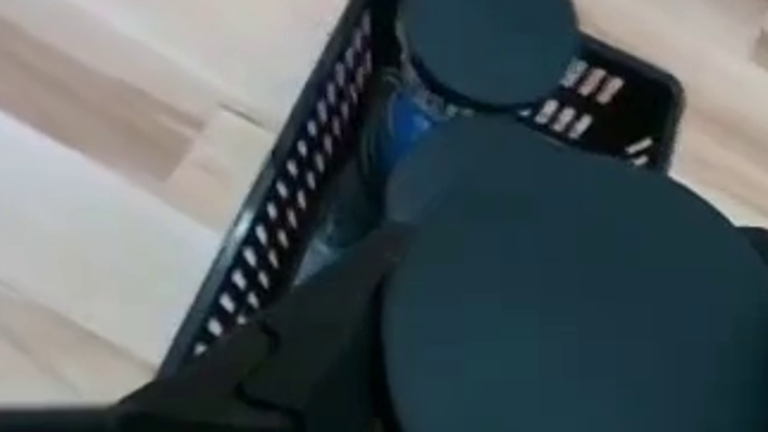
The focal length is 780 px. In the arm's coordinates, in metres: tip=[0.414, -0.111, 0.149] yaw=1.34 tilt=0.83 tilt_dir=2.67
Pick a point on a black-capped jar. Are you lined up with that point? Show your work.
Black-capped jar: at (587, 356)
Spot straight below the gripper: (576, 257)
Gap right in the image ≈ -0.009 m
Gap up in the image ≈ -0.018 m
Image right, in the arm's axes = (cos(yaw), sin(yaw)) = (cos(1.34), sin(1.34)) = (0.229, 0.973)
Image up, in the arm's axes = (-sin(yaw), cos(yaw)) = (-0.973, 0.229)
Move = gap right × image right + gap up × image up = -0.009 × (0.229, 0.973) + (-0.018) × (-0.973, 0.229) = (0.015, -0.013) m
Goal = tip + move = (0.414, -0.111) + (0.015, -0.013) = (0.429, -0.124) m
Length of the move = √(0.015² + (-0.013)²) = 0.01985 m
Lined up (within 0.02 m)? 0.01985 < 0.02, so yes
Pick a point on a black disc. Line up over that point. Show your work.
Black disc: at (487, 25)
Spot straight below the gripper: (576, 257)
Gap right in the image ≈ 0.000 m
Gap up in the image ≈ 0.073 m
Image right, in the arm's axes = (cos(yaw), sin(yaw)) = (cos(1.34), sin(1.34)) = (0.229, 0.973)
Image up, in the arm's axes = (-sin(yaw), cos(yaw)) = (-0.973, 0.229)
Move = gap right × image right + gap up × image up = 0.000 × (0.229, 0.973) + 0.073 × (-0.973, 0.229) = (-0.071, 0.017) m
Goal = tip + move = (0.414, -0.111) + (-0.071, 0.017) = (0.343, -0.094) m
Length of the move = √((-0.071)² + 0.017²) = 0.073 m
Lined up before the move (within 0.02 m)? 0.073 ≥ 0.02, so no
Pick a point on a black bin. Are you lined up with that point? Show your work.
Black bin: at (311, 180)
Spot straight below the gripper: (576, 257)
Gap right in the image ≈ -0.037 m
Gap up in the image ≈ 0.057 m
Image right, in the arm's axes = (cos(yaw), sin(yaw)) = (cos(1.34), sin(1.34)) = (0.229, 0.973)
Image up, in the arm's axes = (-sin(yaw), cos(yaw)) = (-0.973, 0.229)
Move = gap right × image right + gap up × image up = -0.037 × (0.229, 0.973) + 0.057 × (-0.973, 0.229) = (-0.064, -0.023) m
Goal = tip + move = (0.414, -0.111) + (-0.064, -0.023) = (0.350, -0.134) m
Length of the move = √((-0.064)² + (-0.023)²) = 0.068 m
Lined up (within 0.02 m)? 0.068 ≥ 0.02, so no
